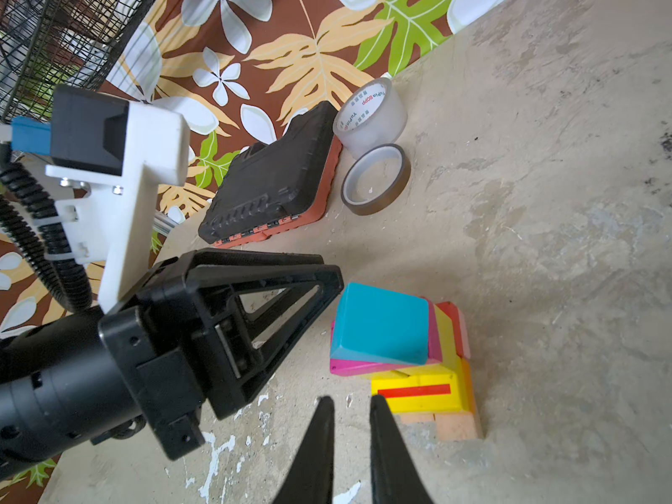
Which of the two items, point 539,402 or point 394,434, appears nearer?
point 394,434

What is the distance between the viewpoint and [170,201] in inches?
32.70

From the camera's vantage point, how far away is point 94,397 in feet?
0.417

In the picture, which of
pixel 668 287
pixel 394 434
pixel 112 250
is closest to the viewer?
pixel 394 434

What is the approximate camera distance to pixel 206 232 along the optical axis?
49.4 centimetres

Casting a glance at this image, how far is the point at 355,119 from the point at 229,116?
0.312m

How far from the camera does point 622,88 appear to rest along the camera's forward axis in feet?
0.711

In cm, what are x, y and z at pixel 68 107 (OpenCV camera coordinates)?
(-10.7, -5.4, 11.8)

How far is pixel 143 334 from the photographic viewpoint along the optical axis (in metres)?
0.109

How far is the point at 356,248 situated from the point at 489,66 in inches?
10.08

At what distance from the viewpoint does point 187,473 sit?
1.068 feet

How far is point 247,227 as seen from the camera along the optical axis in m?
0.439

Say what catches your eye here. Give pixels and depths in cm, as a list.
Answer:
- magenta block [356, 366]: 15.1 cm
- red-striped yellow brick [415, 391]: 16.8 cm

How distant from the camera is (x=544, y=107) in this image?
0.254m

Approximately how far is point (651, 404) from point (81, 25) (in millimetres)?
781

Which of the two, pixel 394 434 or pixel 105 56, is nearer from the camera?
pixel 394 434

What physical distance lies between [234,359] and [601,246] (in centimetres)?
23.2

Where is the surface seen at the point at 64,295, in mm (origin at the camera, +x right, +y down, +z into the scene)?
(-139, 21, 152)
